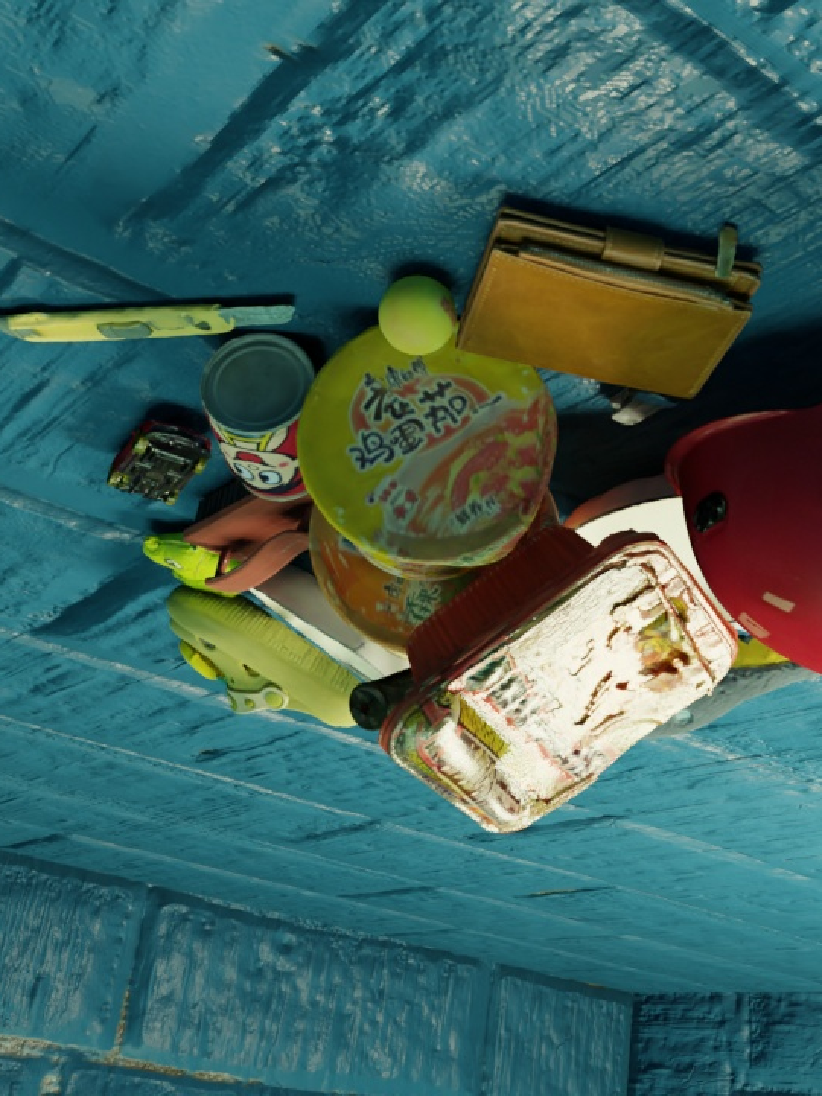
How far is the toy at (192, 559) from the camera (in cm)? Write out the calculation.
Endpoints: (144, 542), (228, 571)
Real size ≈ 6.9 cm
Size in pixels = sqrt((228 - 144)^2 + (571 - 542)^2) = 89 px
Focal length ≈ 1400 px
Depth = focal length * real size / size in pixels = 1400 * 6.9 / 89 = 108.5 cm
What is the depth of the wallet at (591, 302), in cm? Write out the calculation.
Endpoints: (479, 263), (747, 321)
Real size ≈ 13.5 cm
Size in pixels = sqrt((747 - 479)^2 + (321 - 263)^2) = 274 px
Depth = focal length * real size / size in pixels = 1400 * 13.5 / 274 = 69.0 cm
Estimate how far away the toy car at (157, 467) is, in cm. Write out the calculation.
Endpoints: (123, 446), (203, 469)
Real size ≈ 5.5 cm
Size in pixels = sqrt((203 - 123)^2 + (469 - 446)^2) = 83 px
Depth = focal length * real size / size in pixels = 1400 * 5.5 / 83 = 92.8 cm
